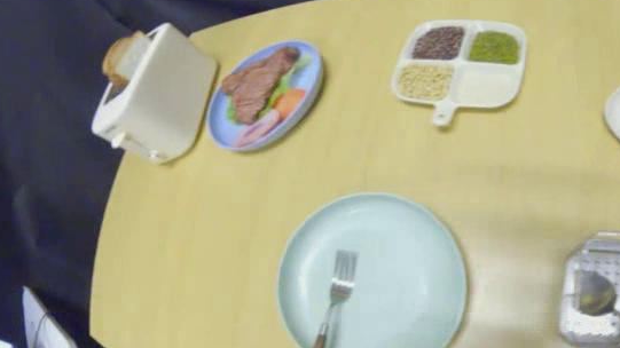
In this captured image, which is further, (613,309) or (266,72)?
(266,72)

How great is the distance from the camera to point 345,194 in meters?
0.423

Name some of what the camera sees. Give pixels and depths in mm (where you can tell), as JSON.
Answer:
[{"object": "fork", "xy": [338, 294], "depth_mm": 362}, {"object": "white toaster", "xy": [159, 94]}, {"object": "pale green plate", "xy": [394, 258], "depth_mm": 350}, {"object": "round wooden table", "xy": [509, 178], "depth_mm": 332}]

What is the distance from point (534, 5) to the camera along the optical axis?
0.426 meters

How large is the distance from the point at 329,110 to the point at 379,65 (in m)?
0.101

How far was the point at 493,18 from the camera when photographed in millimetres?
446

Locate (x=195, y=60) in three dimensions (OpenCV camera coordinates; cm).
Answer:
(-22.8, -23.2, 61.8)

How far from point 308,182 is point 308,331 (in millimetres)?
200

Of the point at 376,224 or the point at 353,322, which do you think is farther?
the point at 376,224

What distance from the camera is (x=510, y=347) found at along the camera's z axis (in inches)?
10.10

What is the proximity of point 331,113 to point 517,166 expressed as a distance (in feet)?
0.844

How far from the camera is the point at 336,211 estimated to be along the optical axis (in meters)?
0.396

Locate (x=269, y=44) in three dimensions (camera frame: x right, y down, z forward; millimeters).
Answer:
(-98, -279, 667)

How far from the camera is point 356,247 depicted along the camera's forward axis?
0.376 metres

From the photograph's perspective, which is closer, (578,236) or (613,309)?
(613,309)

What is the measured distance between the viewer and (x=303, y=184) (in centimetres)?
46.1

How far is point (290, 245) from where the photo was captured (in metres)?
0.400

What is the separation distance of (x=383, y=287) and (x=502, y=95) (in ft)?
0.906
